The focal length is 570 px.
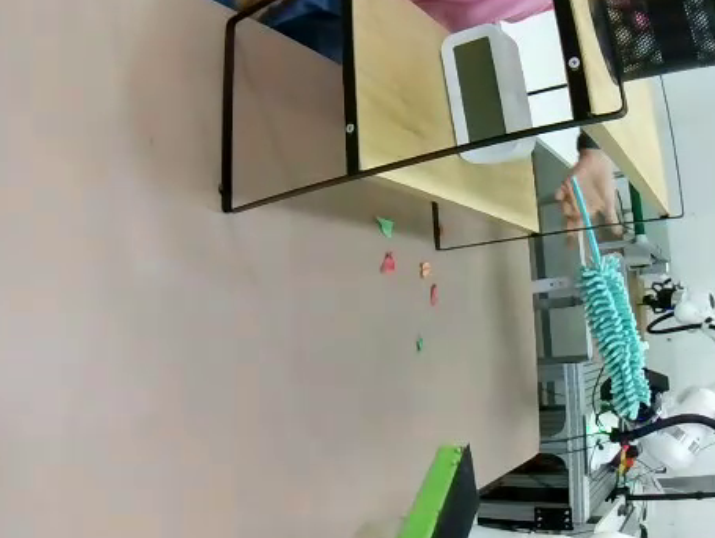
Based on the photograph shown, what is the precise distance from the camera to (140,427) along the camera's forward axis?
474mm

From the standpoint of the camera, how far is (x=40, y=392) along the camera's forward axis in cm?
38.8

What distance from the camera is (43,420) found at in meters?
0.39

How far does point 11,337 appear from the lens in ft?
1.22

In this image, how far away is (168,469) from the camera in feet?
1.60

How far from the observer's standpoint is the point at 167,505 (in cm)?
47.8

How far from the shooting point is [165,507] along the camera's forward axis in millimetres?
476

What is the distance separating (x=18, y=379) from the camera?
371mm
